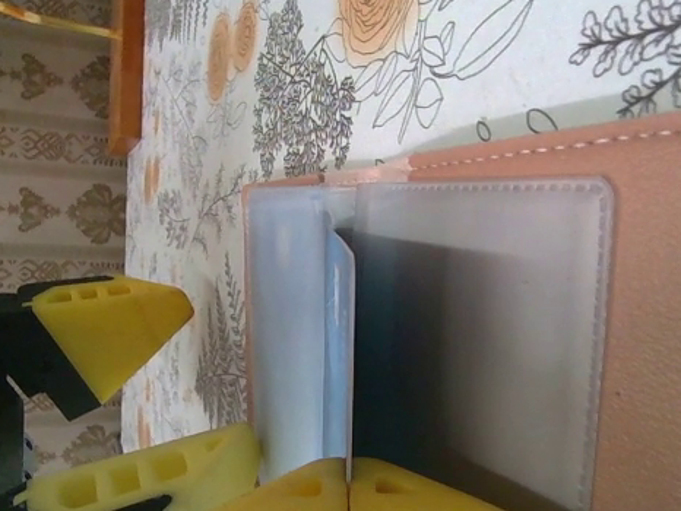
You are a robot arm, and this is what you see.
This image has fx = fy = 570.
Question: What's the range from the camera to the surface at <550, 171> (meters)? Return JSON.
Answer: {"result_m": 0.08}

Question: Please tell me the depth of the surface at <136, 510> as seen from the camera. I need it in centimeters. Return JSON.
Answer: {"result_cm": 14}

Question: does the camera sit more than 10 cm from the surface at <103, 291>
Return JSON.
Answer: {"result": true}

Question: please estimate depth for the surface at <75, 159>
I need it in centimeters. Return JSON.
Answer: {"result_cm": 63}

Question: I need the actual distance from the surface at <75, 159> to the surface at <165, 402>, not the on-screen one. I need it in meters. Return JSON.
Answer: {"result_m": 0.38}

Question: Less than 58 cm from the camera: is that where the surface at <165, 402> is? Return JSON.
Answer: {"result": true}

